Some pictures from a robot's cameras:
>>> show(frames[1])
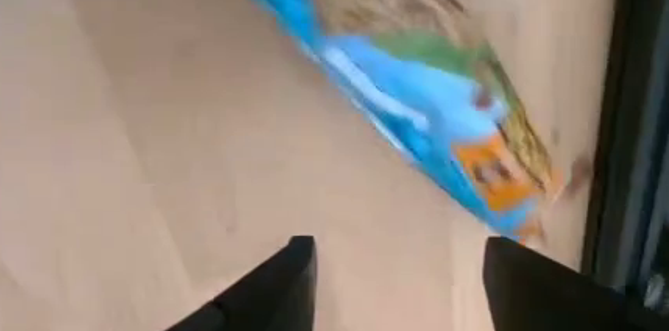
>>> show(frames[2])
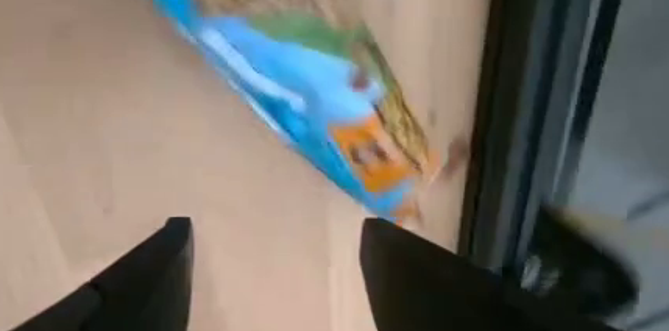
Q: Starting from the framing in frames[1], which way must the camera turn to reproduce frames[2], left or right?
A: right
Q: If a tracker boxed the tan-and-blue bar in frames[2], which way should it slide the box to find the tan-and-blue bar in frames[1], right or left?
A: right
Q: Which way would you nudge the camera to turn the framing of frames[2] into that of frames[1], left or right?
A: left
